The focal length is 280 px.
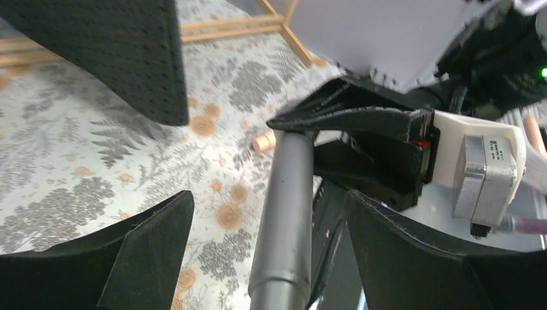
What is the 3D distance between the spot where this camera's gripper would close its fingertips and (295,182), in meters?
0.040

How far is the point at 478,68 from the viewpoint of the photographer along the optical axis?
9.10 inches

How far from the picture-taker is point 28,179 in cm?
36.6

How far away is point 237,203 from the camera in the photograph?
443 millimetres

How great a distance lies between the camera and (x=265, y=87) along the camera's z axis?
1.942 feet

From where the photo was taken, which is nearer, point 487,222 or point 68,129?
point 487,222

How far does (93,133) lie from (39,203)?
0.398 ft

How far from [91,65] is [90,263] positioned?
457 mm

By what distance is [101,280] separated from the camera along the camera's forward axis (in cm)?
6.9

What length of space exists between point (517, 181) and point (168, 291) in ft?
0.588

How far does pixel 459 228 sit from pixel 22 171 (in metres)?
0.753

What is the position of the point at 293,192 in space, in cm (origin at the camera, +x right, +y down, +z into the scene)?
(1.2, 2.2, 17.8)

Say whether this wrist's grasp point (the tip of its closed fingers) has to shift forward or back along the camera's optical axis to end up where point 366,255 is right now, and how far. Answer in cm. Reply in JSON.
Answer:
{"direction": "back", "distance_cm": 3.3}

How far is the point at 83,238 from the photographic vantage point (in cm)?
8.1

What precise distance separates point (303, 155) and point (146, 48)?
0.230 meters

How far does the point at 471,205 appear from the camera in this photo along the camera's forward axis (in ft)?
0.517

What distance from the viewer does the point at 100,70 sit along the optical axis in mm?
414

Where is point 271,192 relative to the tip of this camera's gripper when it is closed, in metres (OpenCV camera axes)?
(0.000, 0.004, 0.033)

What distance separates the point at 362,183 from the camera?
23.5 centimetres

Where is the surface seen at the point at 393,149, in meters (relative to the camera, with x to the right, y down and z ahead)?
(0.094, -0.007, 0.219)

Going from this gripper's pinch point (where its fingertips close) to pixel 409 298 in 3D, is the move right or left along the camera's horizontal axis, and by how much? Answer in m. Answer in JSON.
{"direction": "right", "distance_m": 0.042}

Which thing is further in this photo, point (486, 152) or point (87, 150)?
point (87, 150)

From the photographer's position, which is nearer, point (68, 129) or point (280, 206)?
point (280, 206)

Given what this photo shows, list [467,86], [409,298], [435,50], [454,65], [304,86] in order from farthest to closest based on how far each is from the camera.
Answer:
[435,50] > [304,86] > [454,65] > [467,86] > [409,298]

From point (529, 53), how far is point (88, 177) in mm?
497

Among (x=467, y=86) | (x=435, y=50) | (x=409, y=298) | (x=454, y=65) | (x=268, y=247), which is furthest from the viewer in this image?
(x=435, y=50)

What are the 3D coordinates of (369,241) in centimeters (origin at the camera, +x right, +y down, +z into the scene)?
(3.9, 3.4, 11.3)
